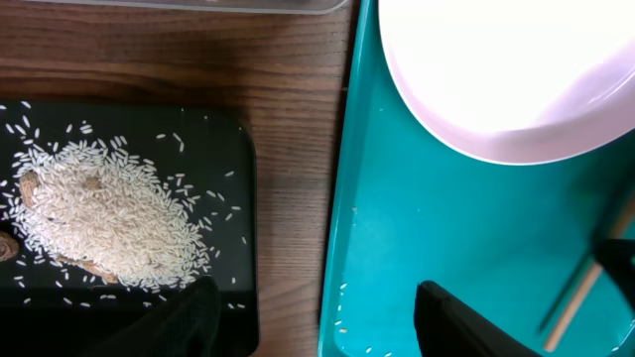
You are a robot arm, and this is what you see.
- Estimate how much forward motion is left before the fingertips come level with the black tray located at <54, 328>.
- about 9.8 cm
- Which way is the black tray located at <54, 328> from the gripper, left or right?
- left
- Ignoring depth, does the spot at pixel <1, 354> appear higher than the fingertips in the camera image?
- no
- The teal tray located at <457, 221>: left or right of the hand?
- right
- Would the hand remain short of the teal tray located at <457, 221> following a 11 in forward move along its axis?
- no
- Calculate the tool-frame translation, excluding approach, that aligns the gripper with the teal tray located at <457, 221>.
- right 10.2 cm; down 5.9 cm
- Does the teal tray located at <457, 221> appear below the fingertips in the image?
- no
